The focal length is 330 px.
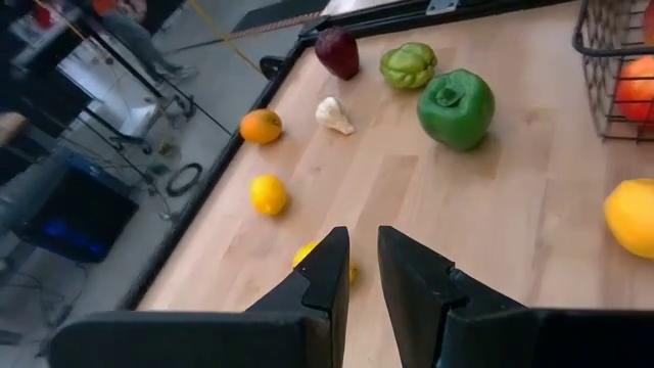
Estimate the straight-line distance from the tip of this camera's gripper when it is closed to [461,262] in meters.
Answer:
0.25

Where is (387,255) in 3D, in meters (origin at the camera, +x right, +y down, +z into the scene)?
(0.016, 0.018, 0.091)

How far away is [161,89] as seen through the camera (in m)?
3.34

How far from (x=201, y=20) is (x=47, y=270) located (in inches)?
149.86

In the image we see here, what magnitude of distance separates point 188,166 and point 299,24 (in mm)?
1831

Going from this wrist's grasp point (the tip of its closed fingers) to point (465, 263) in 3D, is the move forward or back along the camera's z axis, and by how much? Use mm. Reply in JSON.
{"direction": "forward", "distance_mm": 213}

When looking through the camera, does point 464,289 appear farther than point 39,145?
No

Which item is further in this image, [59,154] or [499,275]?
[59,154]

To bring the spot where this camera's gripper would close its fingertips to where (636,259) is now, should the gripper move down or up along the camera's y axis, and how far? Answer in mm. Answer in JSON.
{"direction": "down", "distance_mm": 39}

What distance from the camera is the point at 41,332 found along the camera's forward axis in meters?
2.12

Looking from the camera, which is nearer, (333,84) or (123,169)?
(333,84)

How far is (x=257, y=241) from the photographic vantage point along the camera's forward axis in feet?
1.53

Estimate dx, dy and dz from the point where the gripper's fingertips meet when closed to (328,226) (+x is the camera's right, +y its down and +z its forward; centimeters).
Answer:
(-1.2, 3.1, 31.6)

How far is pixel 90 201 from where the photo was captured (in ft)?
7.29

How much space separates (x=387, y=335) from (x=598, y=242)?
20.3 cm

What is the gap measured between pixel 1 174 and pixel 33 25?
1069mm

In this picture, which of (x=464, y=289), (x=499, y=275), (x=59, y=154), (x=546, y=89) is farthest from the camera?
(x=59, y=154)

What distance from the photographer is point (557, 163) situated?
0.34 m

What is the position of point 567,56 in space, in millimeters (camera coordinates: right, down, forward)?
(297, -163, 409)

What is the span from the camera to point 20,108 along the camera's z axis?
2.35 m

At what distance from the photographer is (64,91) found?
260.2cm

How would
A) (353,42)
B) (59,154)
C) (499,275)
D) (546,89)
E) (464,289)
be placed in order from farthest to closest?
(59,154)
(353,42)
(546,89)
(499,275)
(464,289)

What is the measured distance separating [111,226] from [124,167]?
64.2 cm

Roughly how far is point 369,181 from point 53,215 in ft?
7.95

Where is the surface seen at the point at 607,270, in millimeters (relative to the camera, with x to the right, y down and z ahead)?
(228, 68, 268)

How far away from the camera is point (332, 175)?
18.70 inches

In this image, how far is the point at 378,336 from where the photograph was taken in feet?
1.05
